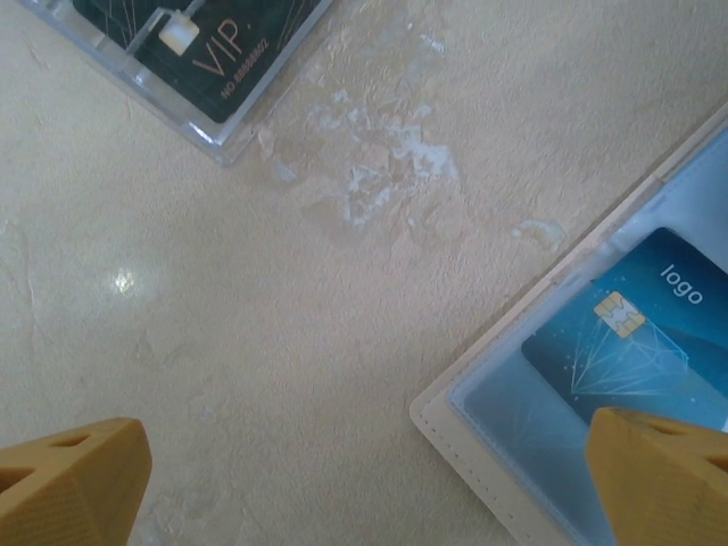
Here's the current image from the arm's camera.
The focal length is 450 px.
### From the camera's view, is it false that the black VIP card at pixel (211,51) is to the left of the gripper? Return JSON.
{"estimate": "no"}

### Suppose the card holder at pixel (484,449) gets flicked horizontally so it crosses the whole picture before leaving. Does it go right or left? Return JSON.
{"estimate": "left"}

